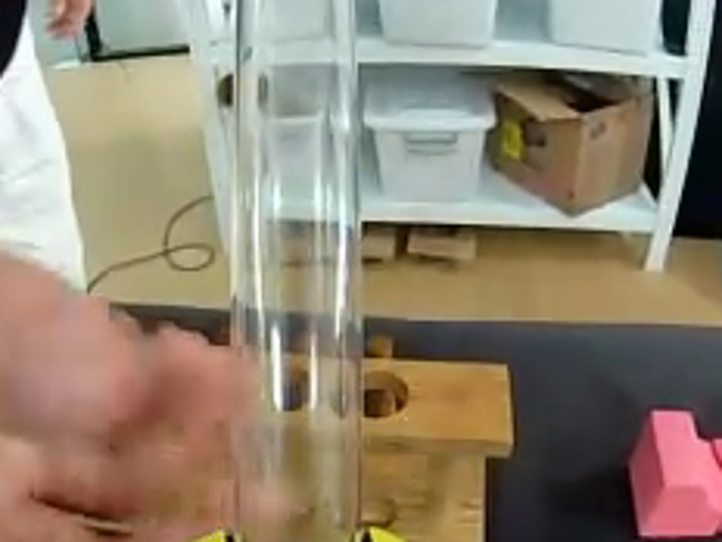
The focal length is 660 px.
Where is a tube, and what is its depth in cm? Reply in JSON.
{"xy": [300, 319], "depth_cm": 10.6}
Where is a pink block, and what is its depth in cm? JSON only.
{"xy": [673, 468], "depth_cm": 23.3}
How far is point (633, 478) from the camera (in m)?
0.268
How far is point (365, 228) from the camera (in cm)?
173.7
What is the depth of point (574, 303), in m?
1.514
